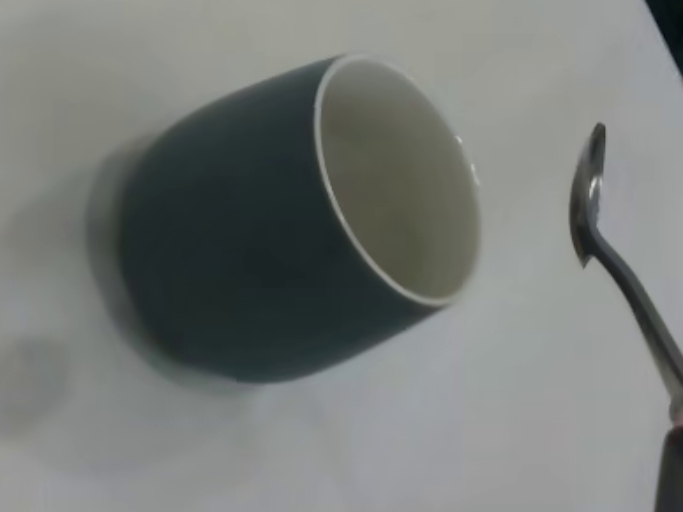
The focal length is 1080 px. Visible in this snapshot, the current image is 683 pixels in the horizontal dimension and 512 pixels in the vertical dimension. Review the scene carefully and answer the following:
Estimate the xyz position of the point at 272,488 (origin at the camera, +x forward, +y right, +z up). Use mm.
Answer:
(368, -23, -79)

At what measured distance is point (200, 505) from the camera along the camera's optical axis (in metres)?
0.34

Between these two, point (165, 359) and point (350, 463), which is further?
point (350, 463)

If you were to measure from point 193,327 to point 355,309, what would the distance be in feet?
0.19

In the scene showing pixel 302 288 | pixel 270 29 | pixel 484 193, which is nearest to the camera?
pixel 302 288

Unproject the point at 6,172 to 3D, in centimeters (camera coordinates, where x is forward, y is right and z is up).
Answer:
(32.6, -10.0, 2.5)

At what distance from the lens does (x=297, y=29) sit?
1.522ft

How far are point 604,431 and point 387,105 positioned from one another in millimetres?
281

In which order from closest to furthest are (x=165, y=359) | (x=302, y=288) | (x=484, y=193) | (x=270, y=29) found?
(x=302, y=288)
(x=165, y=359)
(x=270, y=29)
(x=484, y=193)

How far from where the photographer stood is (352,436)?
40.7 centimetres

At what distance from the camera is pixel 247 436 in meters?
0.37

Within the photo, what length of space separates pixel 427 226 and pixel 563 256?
0.24 meters

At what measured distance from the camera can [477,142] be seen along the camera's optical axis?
55.3 centimetres

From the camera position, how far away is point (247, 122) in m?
0.32

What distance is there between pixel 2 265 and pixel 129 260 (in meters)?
0.04

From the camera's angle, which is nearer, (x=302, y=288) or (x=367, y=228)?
(x=302, y=288)

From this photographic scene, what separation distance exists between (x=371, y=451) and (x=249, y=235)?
0.444 feet

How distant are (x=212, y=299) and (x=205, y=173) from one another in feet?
0.12

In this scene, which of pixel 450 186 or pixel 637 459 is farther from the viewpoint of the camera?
pixel 637 459

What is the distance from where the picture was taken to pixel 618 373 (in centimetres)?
59.4

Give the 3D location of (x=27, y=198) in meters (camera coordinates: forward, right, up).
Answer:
(0.328, -0.094, 0.017)

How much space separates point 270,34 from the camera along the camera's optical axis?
0.45 meters

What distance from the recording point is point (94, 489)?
31.4 cm
